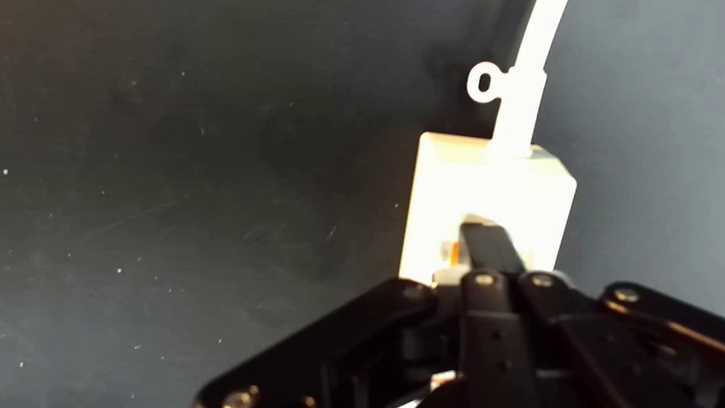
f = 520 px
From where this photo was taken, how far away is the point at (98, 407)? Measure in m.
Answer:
roughly 0.255 metres
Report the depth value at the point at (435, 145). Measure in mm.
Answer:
roughly 180 millimetres
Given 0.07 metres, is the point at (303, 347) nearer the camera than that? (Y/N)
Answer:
N
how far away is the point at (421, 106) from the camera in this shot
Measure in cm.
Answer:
roughly 19.5 centimetres
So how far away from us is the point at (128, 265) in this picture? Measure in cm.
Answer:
roughly 22.4 centimetres
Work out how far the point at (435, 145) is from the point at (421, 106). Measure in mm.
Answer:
roughly 22 millimetres
